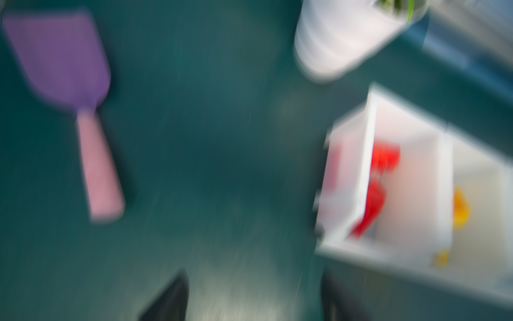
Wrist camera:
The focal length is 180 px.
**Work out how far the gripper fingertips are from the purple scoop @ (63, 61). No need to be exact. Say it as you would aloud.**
Two hundred sixty-eight millimetres.

